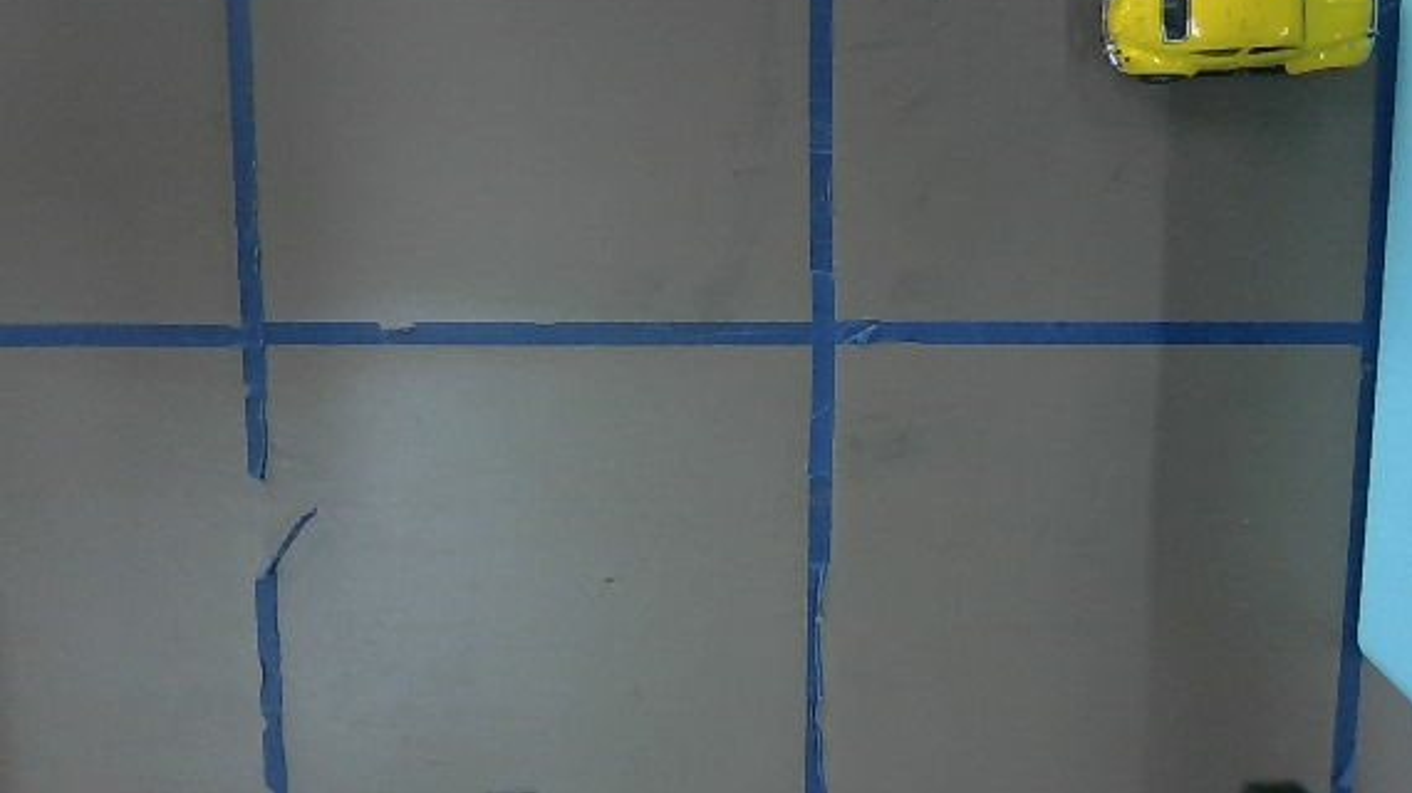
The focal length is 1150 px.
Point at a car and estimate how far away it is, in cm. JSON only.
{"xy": [1185, 16], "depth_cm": 44.9}
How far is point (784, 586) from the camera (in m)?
0.509
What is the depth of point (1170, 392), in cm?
49.9
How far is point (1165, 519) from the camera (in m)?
0.506
